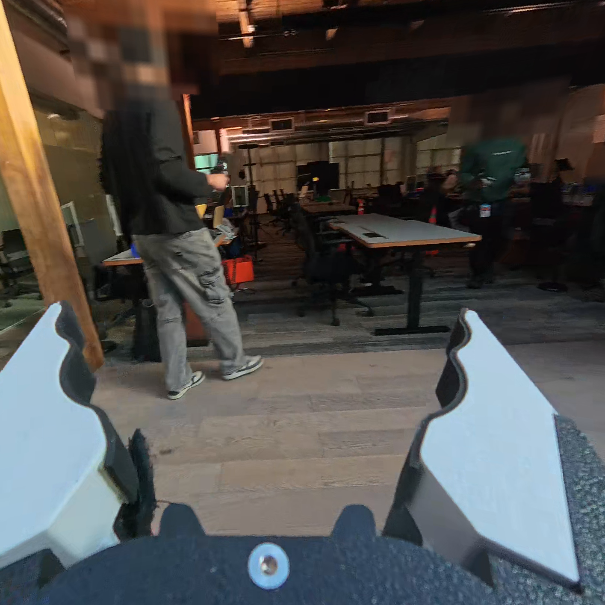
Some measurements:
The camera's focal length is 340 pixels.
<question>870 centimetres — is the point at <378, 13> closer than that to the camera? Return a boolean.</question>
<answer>True</answer>
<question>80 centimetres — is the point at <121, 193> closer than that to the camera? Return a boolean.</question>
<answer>False</answer>
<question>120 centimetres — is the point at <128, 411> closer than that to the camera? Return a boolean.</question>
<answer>False</answer>
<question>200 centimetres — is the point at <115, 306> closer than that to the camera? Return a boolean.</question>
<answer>False</answer>
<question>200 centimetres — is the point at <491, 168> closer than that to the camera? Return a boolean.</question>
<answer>False</answer>
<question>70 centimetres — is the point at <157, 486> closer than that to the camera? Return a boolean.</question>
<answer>False</answer>
